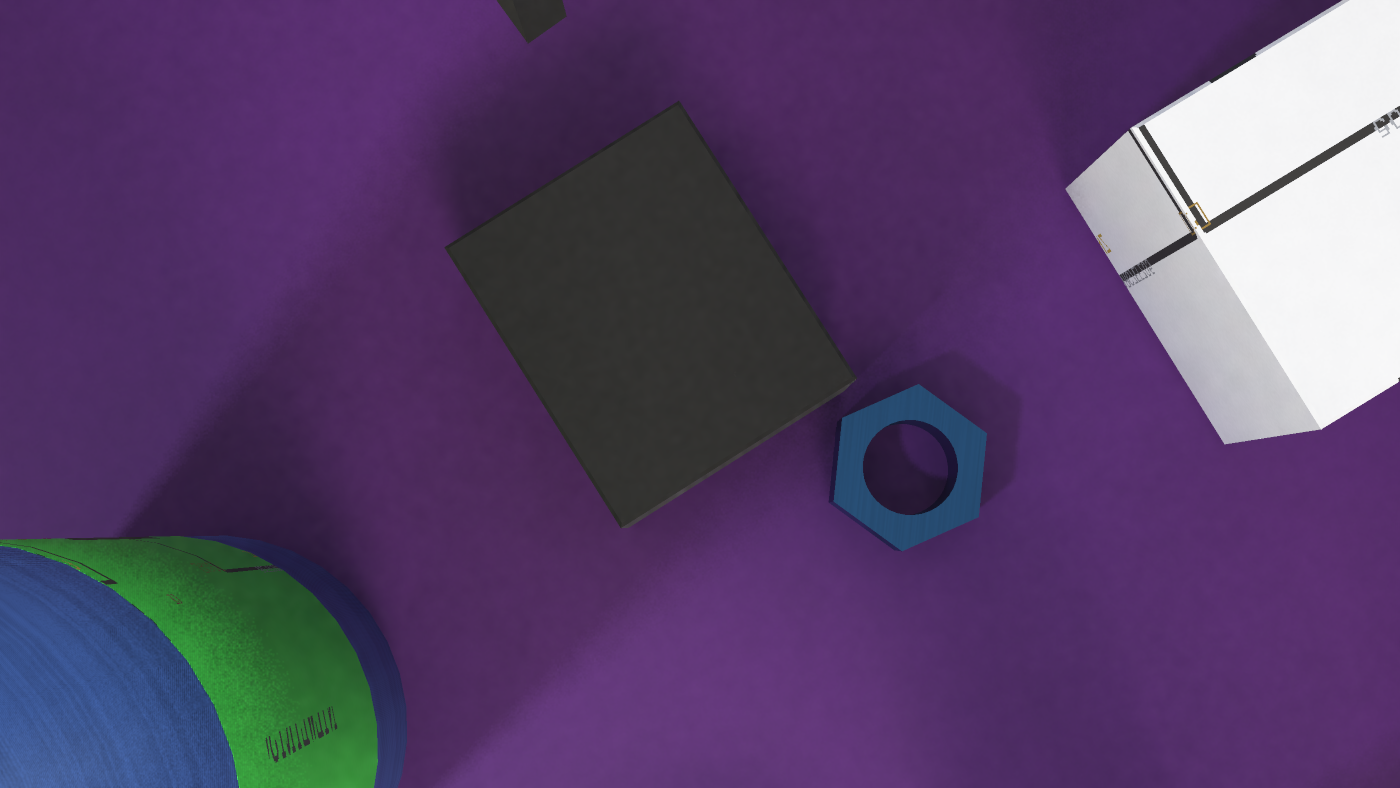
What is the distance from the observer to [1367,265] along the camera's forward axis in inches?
14.58

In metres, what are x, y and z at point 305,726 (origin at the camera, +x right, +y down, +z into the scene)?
(-0.068, 0.057, 0.329)

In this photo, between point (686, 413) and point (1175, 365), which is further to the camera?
point (1175, 365)

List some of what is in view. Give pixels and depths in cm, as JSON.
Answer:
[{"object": "box", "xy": [651, 315], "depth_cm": 39.8}]

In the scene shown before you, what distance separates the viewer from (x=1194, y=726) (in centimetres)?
43.3

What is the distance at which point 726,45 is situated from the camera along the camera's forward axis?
1.458ft

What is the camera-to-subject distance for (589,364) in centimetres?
39.8

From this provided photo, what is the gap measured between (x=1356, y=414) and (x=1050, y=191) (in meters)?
0.087

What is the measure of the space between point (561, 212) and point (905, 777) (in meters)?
0.149

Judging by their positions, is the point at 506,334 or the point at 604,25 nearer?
the point at 506,334

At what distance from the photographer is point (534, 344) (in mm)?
398

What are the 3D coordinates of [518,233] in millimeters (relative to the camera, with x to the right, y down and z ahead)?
(-38, -34, 400)

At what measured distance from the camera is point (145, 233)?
17.38 inches

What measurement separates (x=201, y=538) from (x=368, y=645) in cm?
4.2

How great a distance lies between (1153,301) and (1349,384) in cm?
6.5

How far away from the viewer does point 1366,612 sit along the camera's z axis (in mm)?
435

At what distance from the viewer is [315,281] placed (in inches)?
17.35

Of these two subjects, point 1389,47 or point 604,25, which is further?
point 604,25
